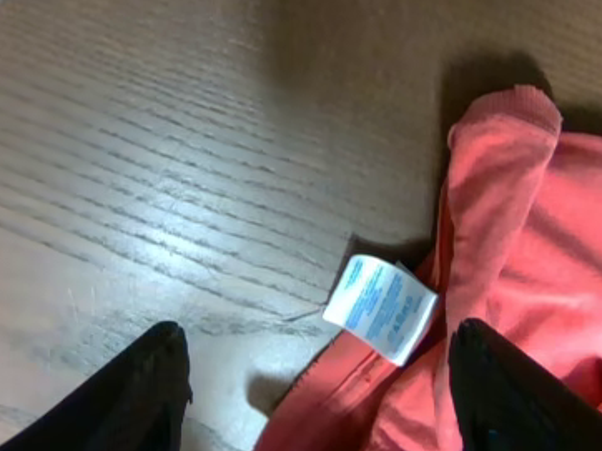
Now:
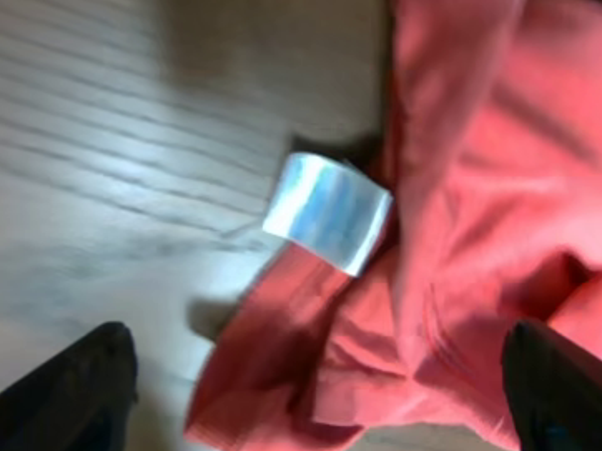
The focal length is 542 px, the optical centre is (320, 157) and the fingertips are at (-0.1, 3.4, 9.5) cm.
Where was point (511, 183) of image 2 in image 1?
[545, 298]
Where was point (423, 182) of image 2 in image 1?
[467, 291]
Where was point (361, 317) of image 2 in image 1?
[405, 405]
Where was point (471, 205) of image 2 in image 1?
[509, 314]
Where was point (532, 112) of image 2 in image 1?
[565, 236]
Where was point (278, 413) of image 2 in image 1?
out of view
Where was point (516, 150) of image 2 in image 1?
[550, 269]
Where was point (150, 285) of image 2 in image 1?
[218, 358]
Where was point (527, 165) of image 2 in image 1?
[560, 283]
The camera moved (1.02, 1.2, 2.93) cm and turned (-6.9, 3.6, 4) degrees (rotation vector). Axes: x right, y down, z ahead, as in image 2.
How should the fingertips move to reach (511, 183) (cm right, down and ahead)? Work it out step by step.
In image 1: (545, 298)
Lens distortion: small
Corrected for the turn = (545, 298) rotated by (6.9, -3.6, -4) degrees = (508, 214)
Parallax in y = 214 - 183 = 31 px
Pixels from centre = 214 - 157 = 57 px
Depth = (focal length · move down - pixels from centre · move ahead) / parallax = (542 · 1.2 - 57 · 2.93) / 31 = (650.4 - 167.01) / 31 = 483.39 / 31 = 15.6 cm
Right of the camera = (x - centre x) · depth / focal length = (511 - 320) · 15.6 / 542 = 5.5 cm
Down from the camera = (y - centre y) · depth / focal length = (183 - 157) · 15.6 / 542 = 0.7 cm
From the fingertips = (right, down, depth) - fingertips = (5.5, 0.7, 15.6) - (-0.1, 3.4, 9.5) = (5.6, -2.7, 6.1) cm
Between the fingers? no
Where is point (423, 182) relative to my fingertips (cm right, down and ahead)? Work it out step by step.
In image 1: (467, 291)
Lens distortion: small
Corrected for the turn = (467, 291) rotated by (6.9, -3.6, -4) degrees = (435, 213)
Parallax in y = 213 - 182 = 31 px
Pixels from centre = 213 - 157 = 56 px
Depth = (focal length · move down - pixels from centre · move ahead) / parallax = (542 · 1.2 - 56 · 2.93) / 31 = (650.4 - 164.08) / 31 = 486.32 / 31 = 15.7 cm
Right of the camera = (x - centre x) · depth / focal length = (423 - 320) · 15.7 / 542 = 3.0 cm
Down from the camera = (y - centre y) · depth / focal length = (182 - 157) · 15.7 / 542 = 0.7 cm
From the fingertips = (right, down, depth) - fingertips = (3.0, 0.7, 15.7) - (-0.1, 3.4, 9.5) = (3.1, -2.7, 6.2) cm
Between the fingers? no
